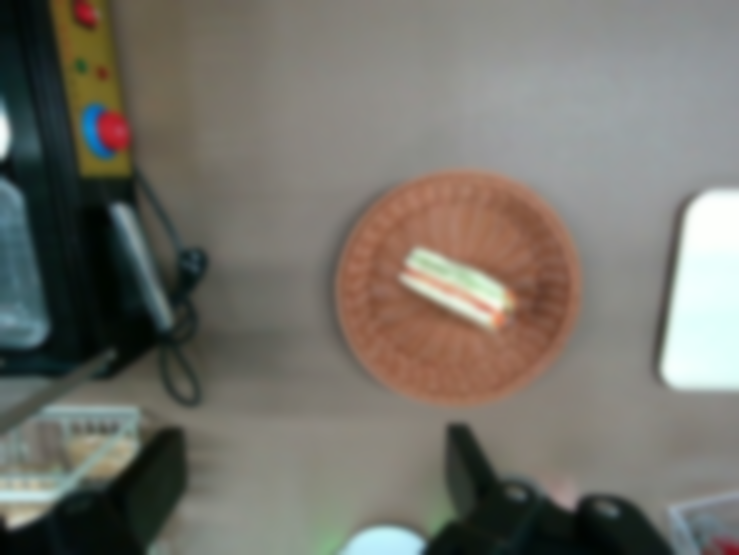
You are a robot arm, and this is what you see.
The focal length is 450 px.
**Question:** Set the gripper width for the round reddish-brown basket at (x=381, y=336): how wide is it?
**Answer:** Approximately 11.5 inches.

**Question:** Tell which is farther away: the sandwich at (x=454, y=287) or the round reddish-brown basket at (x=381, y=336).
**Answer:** The round reddish-brown basket, I'd say.

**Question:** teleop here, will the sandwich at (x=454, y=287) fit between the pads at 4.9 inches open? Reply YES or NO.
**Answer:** YES

